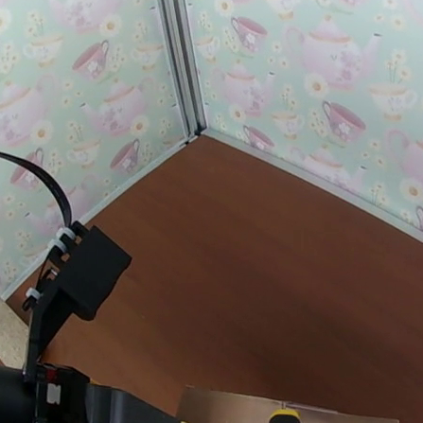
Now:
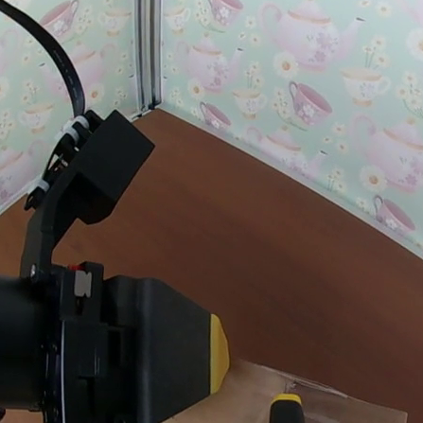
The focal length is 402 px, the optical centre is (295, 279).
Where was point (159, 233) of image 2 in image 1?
[210, 258]
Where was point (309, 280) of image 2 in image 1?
[353, 296]
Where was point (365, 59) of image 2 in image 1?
[389, 73]
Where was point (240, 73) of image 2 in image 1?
[276, 96]
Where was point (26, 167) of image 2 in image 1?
[81, 200]
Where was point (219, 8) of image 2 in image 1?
[245, 35]
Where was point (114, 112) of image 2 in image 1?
moved
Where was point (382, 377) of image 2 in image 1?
out of view
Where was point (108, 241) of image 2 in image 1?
[162, 269]
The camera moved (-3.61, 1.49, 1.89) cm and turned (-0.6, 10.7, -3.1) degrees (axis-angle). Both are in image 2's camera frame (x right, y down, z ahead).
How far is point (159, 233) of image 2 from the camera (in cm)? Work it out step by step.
In image 1: (210, 258)
Lens distortion: too large to triangulate
Depth ≈ 44.8 cm
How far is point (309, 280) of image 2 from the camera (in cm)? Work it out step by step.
In image 1: (353, 296)
Lens distortion: small
With the camera's turn undone = (353, 296) rotated by (0.6, -10.7, 3.1) degrees = (277, 293)
Disparity in x = 277 - 309 = -32 px
Pixels from centre = 277 - 295 = -18 px
Depth = (focal length × move right - pixels from centre × move ahead) / disparity = (402 × (-3.61) - (-18) × 1.89) / (-32) = (-1451.22 - (-34.02)) / (-32) = -1417.2 / (-32) = 44.3 cm
